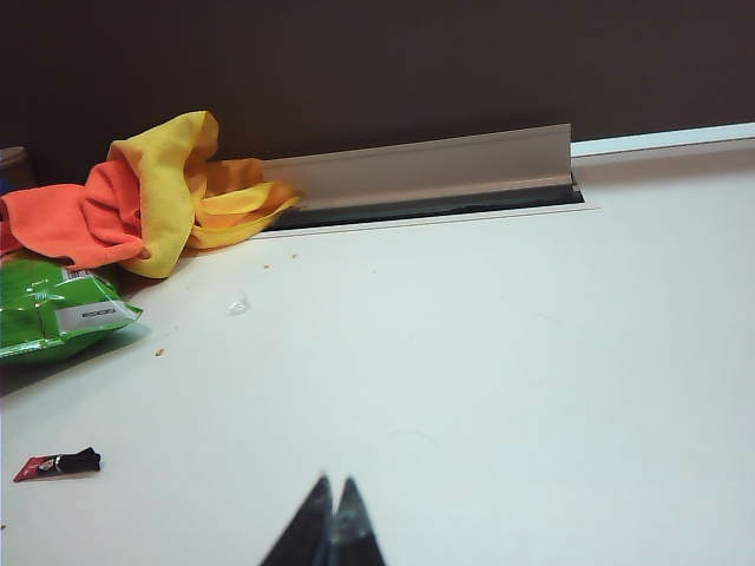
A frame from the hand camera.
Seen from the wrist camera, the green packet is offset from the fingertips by 24.9 cm to the left.
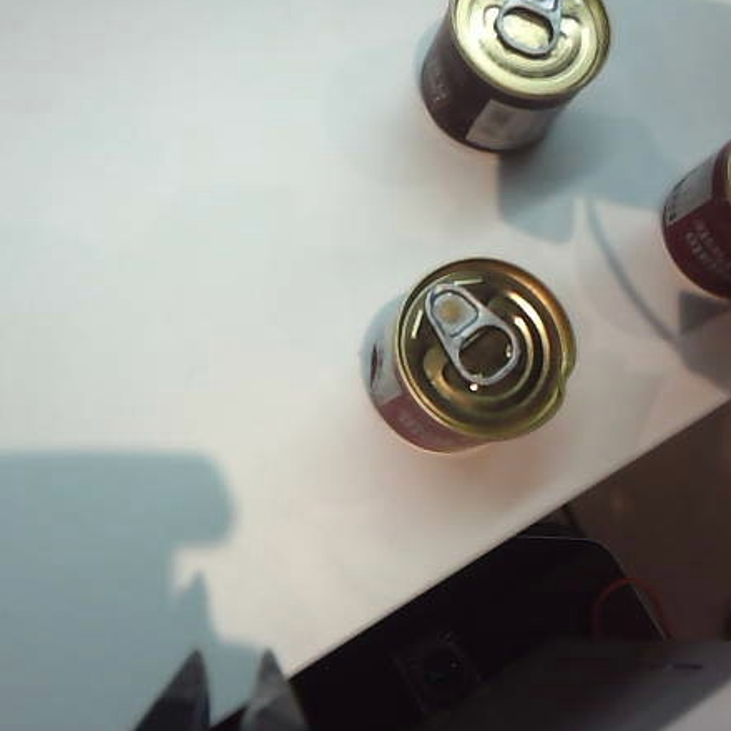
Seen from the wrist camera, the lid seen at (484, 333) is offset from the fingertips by 6.0 cm to the right.
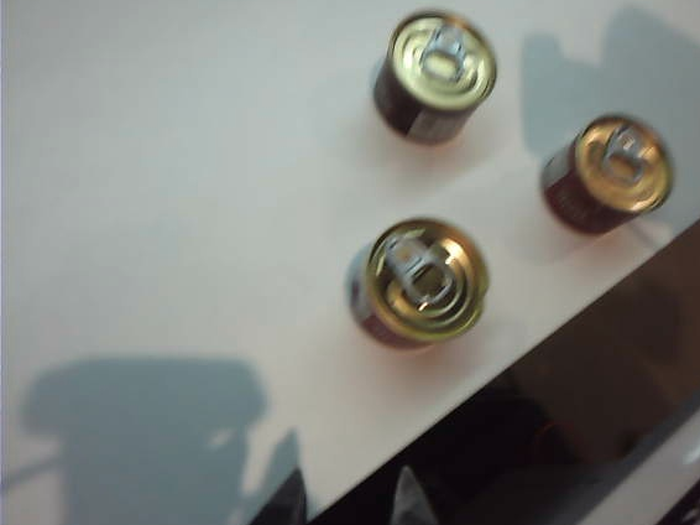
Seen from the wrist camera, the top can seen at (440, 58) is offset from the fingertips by 2.3 cm to the right.
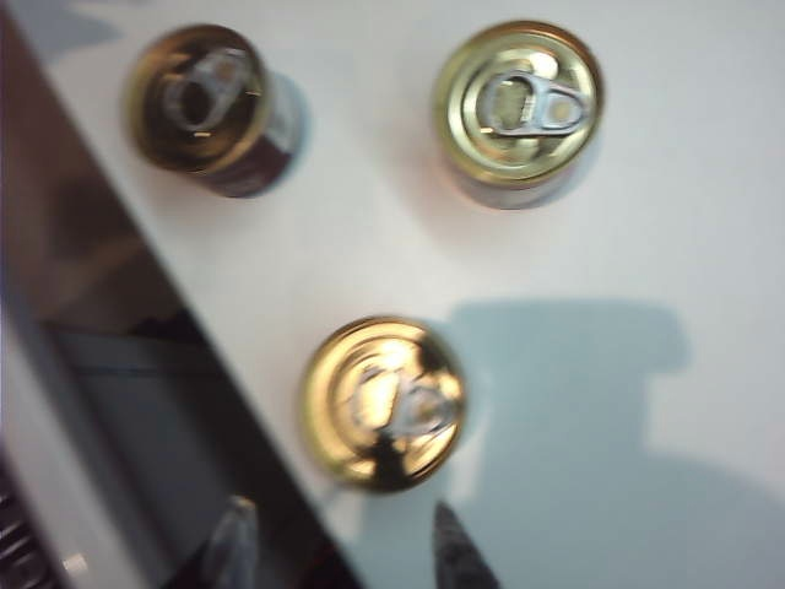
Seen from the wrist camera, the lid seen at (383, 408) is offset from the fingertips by 0.2 cm to the right.
